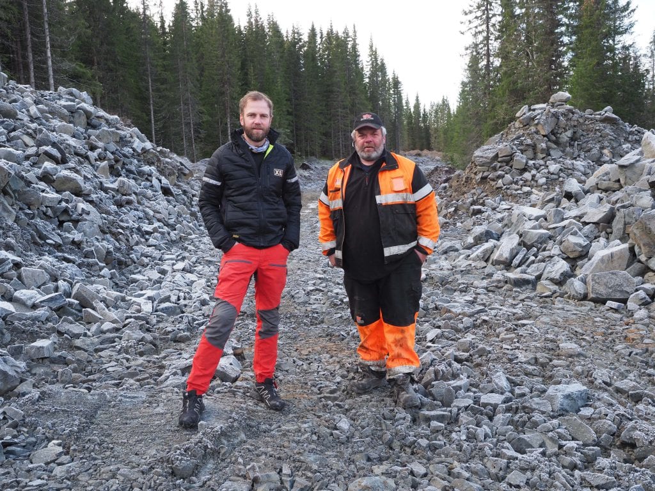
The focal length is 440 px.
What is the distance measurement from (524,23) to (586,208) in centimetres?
2210

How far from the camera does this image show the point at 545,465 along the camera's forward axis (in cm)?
311

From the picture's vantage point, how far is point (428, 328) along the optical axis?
6062 mm

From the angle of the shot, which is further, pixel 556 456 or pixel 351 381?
pixel 351 381

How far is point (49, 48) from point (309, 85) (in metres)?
32.5

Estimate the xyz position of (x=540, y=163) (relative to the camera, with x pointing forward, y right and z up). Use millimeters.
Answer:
(14508, 7025, 2686)

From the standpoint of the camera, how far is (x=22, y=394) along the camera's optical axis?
13.1 ft

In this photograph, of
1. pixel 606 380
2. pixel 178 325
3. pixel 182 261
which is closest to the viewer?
pixel 606 380

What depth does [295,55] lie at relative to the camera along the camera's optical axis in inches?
2068

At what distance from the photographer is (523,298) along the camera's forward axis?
23.6 feet

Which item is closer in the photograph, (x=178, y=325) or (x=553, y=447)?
(x=553, y=447)

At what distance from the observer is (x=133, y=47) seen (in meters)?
37.8

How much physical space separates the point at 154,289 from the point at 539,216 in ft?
26.6

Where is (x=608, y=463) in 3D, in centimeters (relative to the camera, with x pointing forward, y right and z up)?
(312, 199, -155)

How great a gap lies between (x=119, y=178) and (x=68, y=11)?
969 inches

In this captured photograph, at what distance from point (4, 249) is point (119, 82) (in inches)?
1305

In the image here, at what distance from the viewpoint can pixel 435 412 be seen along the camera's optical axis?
3.82 meters

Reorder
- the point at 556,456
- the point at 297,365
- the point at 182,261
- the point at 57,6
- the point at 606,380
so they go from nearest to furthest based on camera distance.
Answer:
the point at 556,456 → the point at 606,380 → the point at 297,365 → the point at 182,261 → the point at 57,6

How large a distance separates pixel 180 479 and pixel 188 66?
138ft

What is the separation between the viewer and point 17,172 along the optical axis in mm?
8070

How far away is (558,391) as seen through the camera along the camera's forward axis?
4.03 meters

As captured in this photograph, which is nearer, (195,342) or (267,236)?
(267,236)

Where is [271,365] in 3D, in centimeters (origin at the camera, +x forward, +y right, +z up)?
(417, -53, -113)
